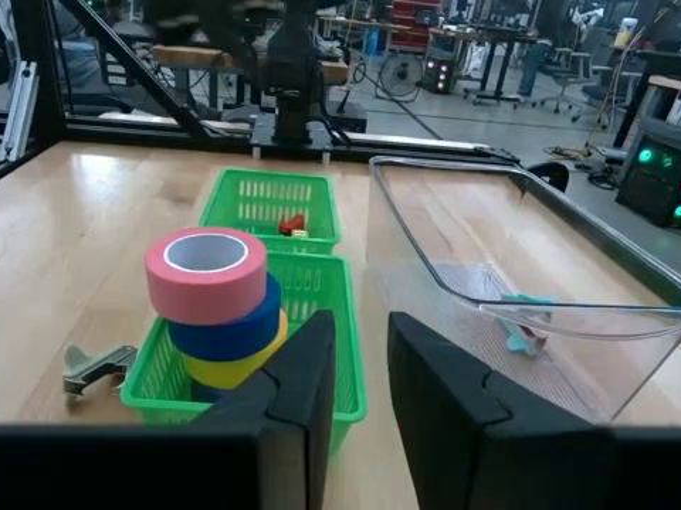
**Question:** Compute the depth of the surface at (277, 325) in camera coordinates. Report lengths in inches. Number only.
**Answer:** 9.9

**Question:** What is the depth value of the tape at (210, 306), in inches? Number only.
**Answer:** 8.4

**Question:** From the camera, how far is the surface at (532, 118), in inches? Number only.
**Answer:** 188.6

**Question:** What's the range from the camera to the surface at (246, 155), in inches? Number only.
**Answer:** 27.5

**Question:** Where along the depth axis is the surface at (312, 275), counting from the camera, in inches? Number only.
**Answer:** 13.4

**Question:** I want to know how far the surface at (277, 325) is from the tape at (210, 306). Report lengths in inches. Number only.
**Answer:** 1.9

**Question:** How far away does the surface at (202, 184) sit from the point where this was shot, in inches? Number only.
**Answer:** 22.7

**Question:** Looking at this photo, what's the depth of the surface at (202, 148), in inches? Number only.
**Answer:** 27.3

